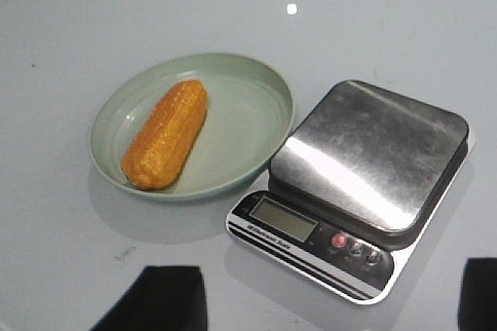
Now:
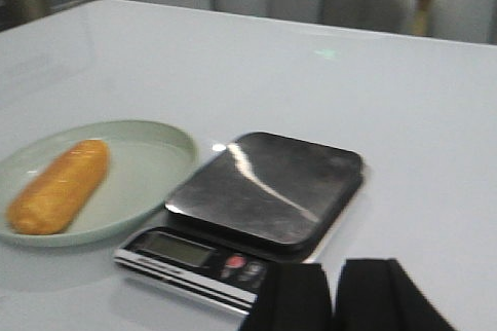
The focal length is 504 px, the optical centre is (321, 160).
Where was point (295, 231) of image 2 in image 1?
[399, 215]
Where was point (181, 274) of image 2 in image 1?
[288, 249]
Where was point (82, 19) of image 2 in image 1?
out of view
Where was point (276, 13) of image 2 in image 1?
out of view
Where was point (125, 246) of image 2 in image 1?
[233, 209]
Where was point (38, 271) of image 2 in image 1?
[155, 223]
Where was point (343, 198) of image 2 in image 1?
[447, 175]
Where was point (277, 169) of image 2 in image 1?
[378, 133]
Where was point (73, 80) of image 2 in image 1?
out of view
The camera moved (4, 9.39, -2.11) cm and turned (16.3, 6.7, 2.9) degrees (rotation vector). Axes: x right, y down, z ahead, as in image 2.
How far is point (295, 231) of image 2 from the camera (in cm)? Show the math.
Same point in image 1: (399, 215)
Lens distortion: small
Corrected for the turn = (399, 215) rotated by (-16.3, -6.7, -2.9) degrees = (349, 365)
Parallax in y = 365 - 231 = 134 px
Pixels from centre = 365 - 160 = 205 px
Depth = (focal length * move down - pixels from centre * move ahead) / parallax = (504 * 9.39 - 205 * (-2.11)) / 134 = (4732.56 - (-432.55)) / 134 = 5165.11 / 134 = 38.5 cm
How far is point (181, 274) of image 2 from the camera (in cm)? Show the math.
Same point in image 1: (288, 249)
Lens distortion: small
Corrected for the turn = (288, 249) rotated by (-16.3, -6.7, -2.9) degrees = (230, 415)
Parallax in y = 415 - 274 = 141 px
Pixels from centre = 415 - 160 = 255 px
Depth = (focal length * move down - pixels from centre * move ahead) / parallax = (504 * 9.39 - 255 * (-2.11)) / 141 = (4732.56 - (-538.05)) / 141 = 5270.61 / 141 = 37.4 cm
